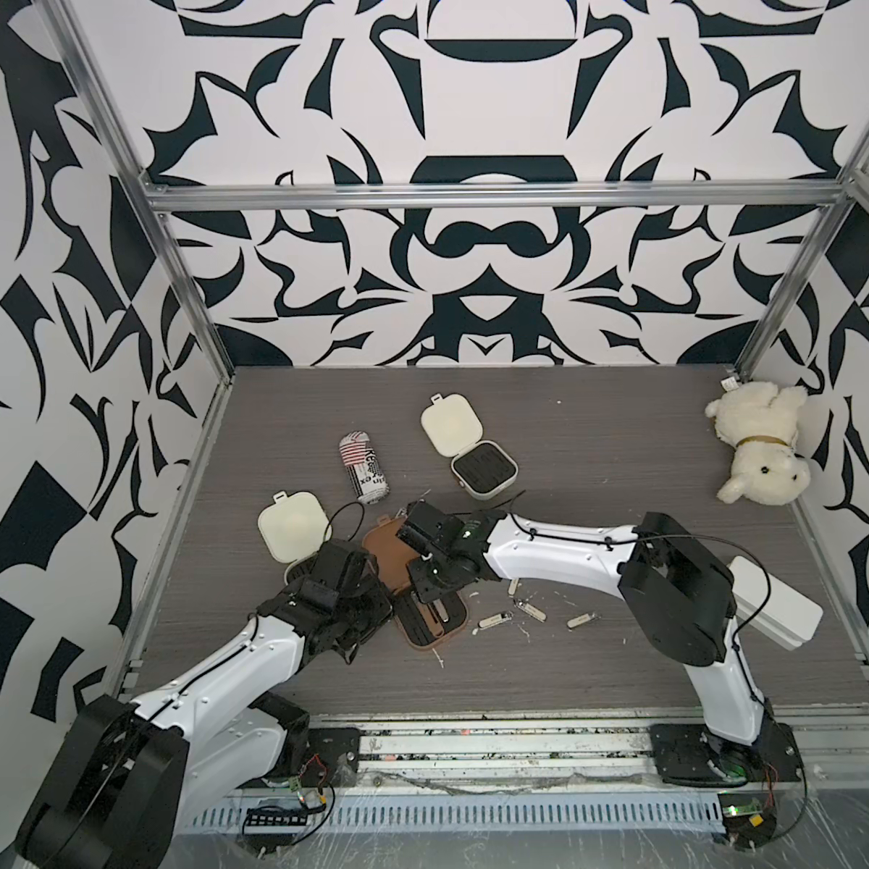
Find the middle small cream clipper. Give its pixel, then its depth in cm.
(540, 614), 88.0 cm
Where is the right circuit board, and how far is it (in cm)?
(749, 823), 71.6 cm
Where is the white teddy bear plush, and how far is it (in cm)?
(760, 420), 103.0 cm
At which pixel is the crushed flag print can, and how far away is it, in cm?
(371, 481), 100.0 cm
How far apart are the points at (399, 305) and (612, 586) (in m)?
0.783
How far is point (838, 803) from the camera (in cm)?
72.4
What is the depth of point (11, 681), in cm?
67.4
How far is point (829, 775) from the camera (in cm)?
74.1
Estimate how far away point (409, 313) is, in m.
1.153
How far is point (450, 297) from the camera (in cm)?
113.4
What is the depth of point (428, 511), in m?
0.721
